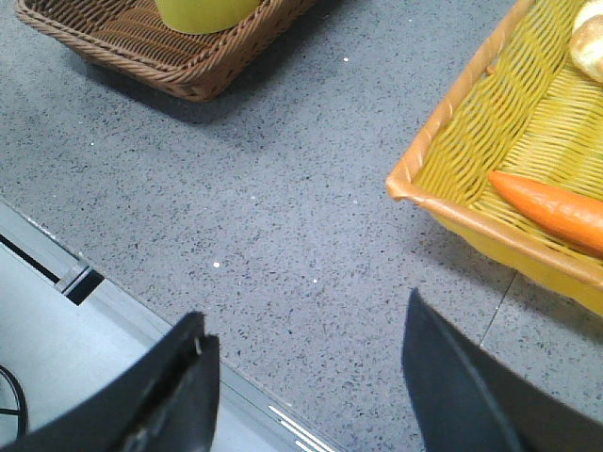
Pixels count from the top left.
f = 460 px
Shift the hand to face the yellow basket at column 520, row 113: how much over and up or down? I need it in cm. 16.4 cm to the right; 1.8 cm up
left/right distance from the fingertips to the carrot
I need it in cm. 15.8 cm to the right
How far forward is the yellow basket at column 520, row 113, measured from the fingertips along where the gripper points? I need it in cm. about 26.3 cm
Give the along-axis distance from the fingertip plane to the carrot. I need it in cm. about 16.5 cm
